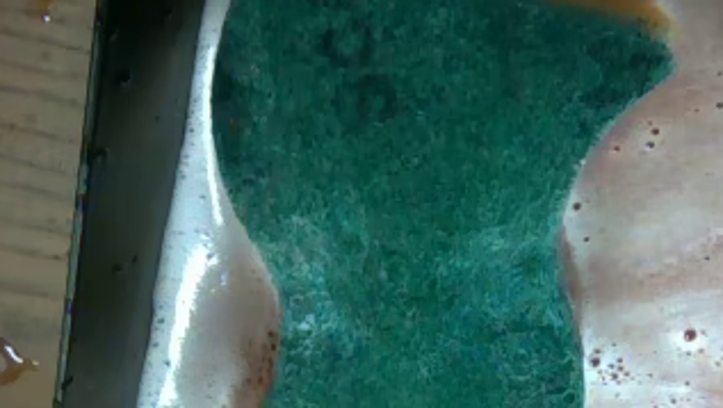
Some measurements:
1. distance from camera to the green sponge near (400, 245)? No need to be exact.
14 cm from the camera.
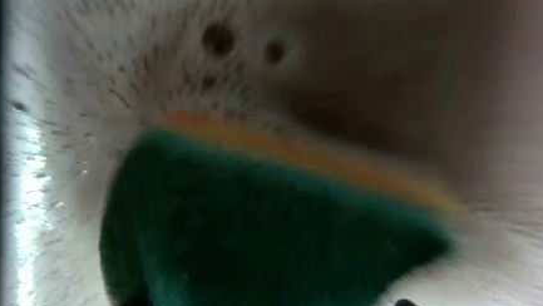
2. distance from camera to the sponge near (256, 251)? No need to be exact.
9 cm from the camera.
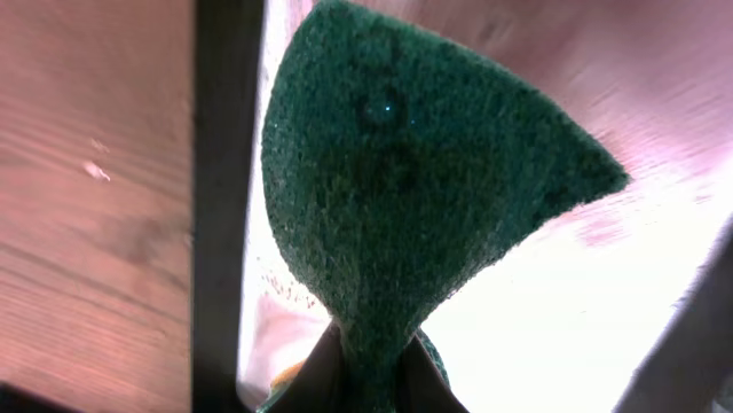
3. distance from camera to the sponge near (400, 196)? No need to be exact.
7 cm from the camera.
